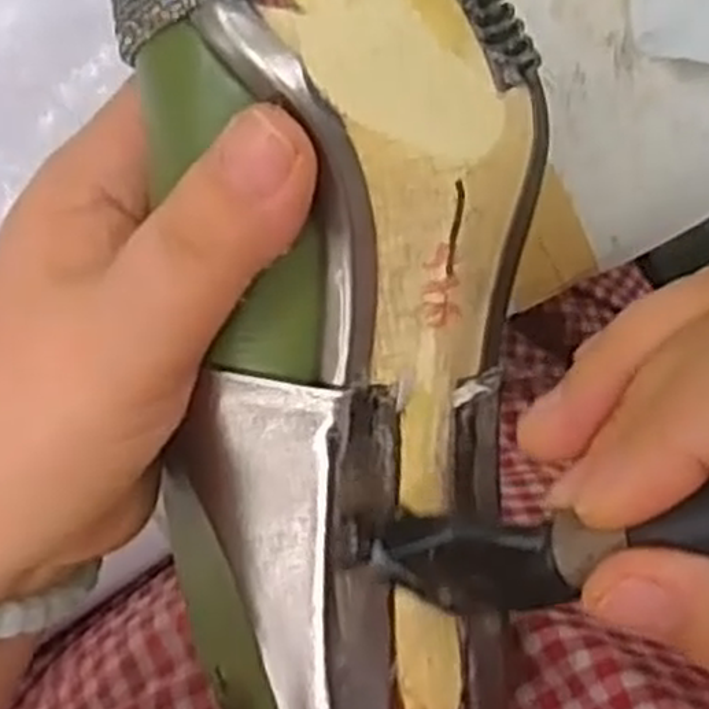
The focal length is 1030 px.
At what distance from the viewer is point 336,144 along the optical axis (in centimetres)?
19.0

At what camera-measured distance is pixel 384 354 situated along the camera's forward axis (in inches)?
8.32

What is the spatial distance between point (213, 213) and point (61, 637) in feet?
0.824

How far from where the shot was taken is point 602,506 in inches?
7.10

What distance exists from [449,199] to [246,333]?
0.050m

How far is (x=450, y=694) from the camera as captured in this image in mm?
226

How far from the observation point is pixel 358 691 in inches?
8.47

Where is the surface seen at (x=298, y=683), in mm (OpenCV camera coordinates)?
(-10, 64, 216)

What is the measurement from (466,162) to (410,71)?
21mm

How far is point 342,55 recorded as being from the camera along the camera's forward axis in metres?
0.191

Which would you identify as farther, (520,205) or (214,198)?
(520,205)

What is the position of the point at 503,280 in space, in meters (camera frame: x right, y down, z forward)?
(0.033, -0.016, 0.224)

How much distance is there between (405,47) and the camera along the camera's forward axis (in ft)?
0.658

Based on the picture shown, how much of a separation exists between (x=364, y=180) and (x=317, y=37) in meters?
0.028

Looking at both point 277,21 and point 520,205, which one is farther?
point 520,205

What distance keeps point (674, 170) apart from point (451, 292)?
18.0 cm

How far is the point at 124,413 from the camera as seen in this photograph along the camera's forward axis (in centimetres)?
20.7

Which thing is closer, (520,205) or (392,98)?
(392,98)

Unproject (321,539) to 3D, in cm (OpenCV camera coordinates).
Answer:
(-0.6, 3.6, 21.5)

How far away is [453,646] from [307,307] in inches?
3.11

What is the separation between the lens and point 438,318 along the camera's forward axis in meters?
0.213
